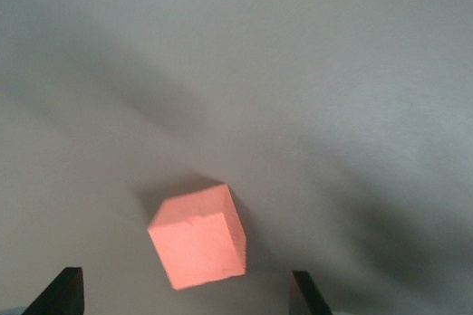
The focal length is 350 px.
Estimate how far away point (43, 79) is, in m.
0.311
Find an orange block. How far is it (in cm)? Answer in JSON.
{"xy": [195, 230], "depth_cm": 26.5}
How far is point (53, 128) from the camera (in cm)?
32.3
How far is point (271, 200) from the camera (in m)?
0.321
